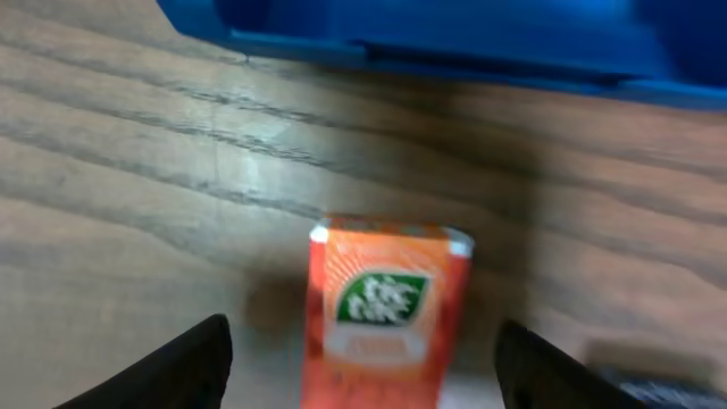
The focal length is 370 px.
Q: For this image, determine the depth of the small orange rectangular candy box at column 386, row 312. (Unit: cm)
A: 9.3 centimetres
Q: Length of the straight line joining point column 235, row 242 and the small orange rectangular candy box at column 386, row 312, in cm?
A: 4.5 centimetres
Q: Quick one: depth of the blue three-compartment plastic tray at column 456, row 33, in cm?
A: 9.2 centimetres
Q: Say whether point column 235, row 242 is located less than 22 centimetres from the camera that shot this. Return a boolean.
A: true
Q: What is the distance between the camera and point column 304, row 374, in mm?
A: 103 millimetres
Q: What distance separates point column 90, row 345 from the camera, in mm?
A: 107 millimetres
